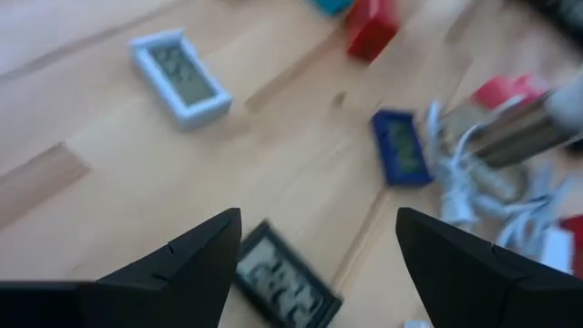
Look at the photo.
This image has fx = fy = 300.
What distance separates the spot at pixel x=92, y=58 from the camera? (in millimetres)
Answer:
181 millimetres
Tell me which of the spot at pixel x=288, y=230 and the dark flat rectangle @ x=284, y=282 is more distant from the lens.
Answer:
The spot at pixel x=288, y=230
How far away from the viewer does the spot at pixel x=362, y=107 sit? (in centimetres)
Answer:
25 centimetres
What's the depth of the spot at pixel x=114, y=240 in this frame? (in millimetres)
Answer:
147 millimetres
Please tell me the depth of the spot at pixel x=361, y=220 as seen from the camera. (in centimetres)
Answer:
20 centimetres
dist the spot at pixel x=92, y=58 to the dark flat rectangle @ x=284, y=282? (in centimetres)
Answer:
18 centimetres
